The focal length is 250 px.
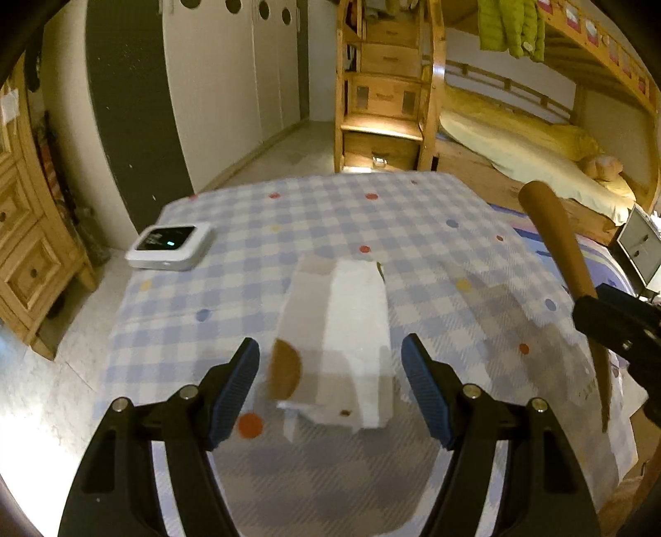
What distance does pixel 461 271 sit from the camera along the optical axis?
19.8cm

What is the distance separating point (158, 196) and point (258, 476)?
42.74 inches

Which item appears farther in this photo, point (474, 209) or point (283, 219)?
point (474, 209)

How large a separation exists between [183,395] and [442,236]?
24.3 cm

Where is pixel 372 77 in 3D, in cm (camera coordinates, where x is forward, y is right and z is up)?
(108.9, 24.2, 113.9)

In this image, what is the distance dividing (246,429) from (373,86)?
1577mm

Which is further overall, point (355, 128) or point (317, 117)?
point (317, 117)

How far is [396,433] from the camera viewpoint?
0.115m

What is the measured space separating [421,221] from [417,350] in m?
0.186

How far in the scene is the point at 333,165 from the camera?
137.7 centimetres

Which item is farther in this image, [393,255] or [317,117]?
[317,117]

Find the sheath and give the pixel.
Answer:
(554, 239)

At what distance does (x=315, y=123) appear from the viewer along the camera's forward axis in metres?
2.161

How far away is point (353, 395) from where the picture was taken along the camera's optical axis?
11.8 cm

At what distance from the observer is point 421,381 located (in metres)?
0.088

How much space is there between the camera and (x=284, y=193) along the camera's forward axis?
289mm

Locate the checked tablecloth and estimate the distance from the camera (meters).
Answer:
(372, 218), 0.249 meters

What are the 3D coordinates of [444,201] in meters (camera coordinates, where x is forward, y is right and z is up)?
(0.282, 0.143, 0.097)

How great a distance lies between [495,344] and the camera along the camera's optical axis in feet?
0.486

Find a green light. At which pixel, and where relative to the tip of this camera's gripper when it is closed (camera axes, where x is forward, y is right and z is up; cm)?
(169, 243), offset (7.2, -14.9, 6.8)
